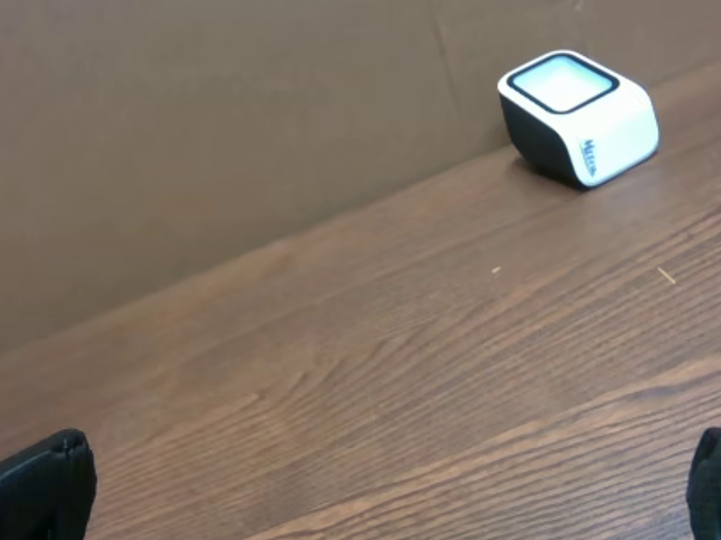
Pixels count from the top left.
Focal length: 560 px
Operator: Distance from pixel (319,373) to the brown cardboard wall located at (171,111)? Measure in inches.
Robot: roughly 13.5 in
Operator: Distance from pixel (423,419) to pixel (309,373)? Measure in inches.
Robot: roughly 4.3 in
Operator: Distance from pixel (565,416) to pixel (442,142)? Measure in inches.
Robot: roughly 15.7 in
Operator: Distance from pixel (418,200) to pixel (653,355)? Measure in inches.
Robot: roughly 12.8 in
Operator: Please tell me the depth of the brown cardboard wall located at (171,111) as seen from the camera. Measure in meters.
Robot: roughly 0.580 m
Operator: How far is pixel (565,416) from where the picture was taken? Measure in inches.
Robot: roughly 11.4 in
